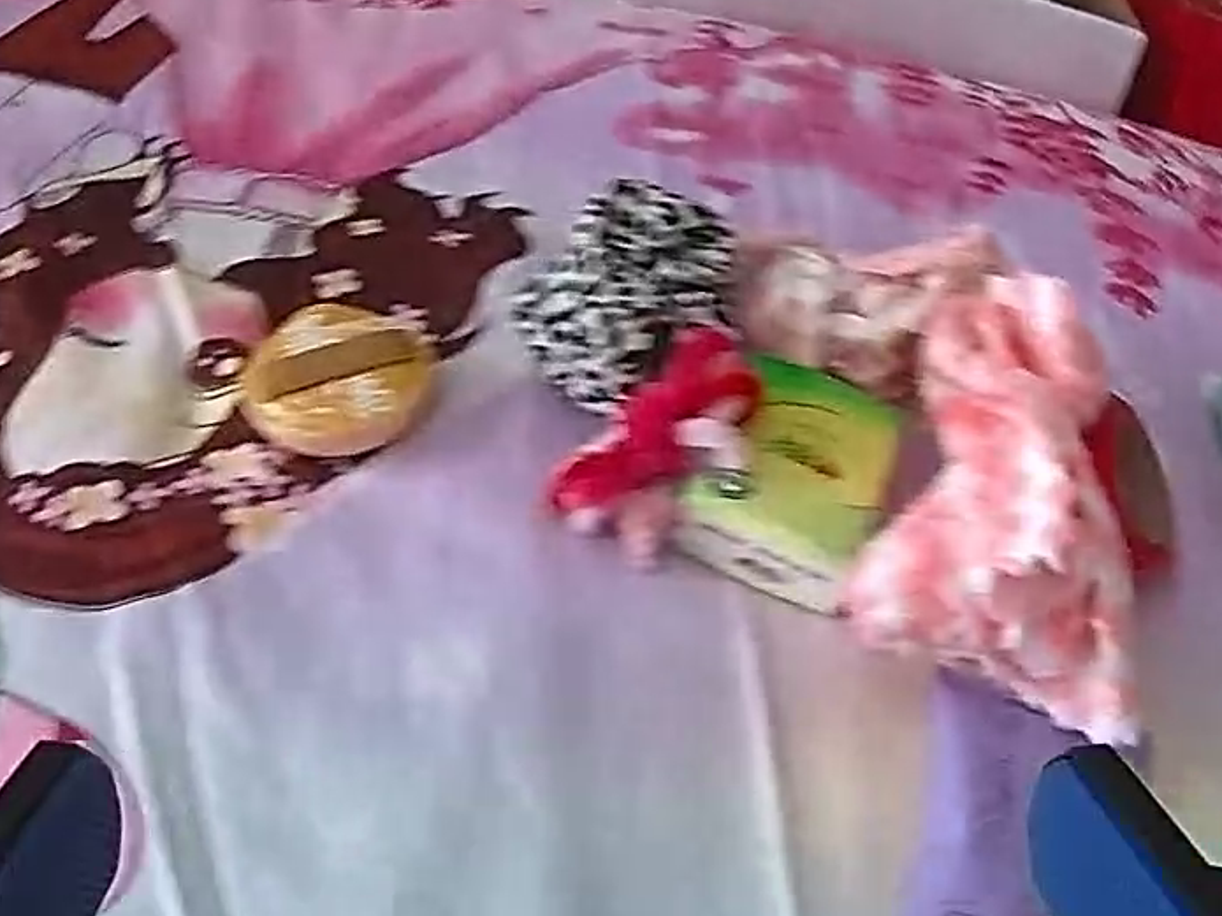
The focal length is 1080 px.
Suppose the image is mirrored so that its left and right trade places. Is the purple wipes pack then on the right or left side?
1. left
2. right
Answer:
1.
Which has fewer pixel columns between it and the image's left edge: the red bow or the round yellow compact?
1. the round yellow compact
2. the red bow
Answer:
1.
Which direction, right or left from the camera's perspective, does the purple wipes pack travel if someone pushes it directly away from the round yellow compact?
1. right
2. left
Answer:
1.
